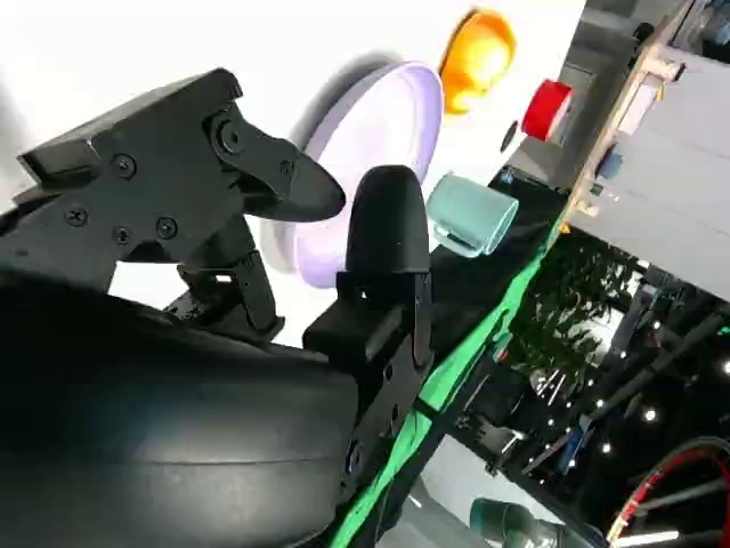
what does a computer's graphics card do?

it handles drawing images and video so they can be shown on the screen.

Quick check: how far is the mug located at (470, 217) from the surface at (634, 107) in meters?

1.81

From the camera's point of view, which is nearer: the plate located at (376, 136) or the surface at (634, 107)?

plate located at (376, 136)

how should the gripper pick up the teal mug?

grip it gently by the handle or around its sides so it doesn't tip or slip.

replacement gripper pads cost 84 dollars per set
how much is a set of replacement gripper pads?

a set costs 84 dollars.

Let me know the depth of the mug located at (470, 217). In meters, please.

0.54

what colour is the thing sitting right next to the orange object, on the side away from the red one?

a pale purple plate

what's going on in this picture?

a black robot gripper is held over a white table with a pale purple plate, an orange object, a red cup-like item and a teal mug, with a cluttered room behind.

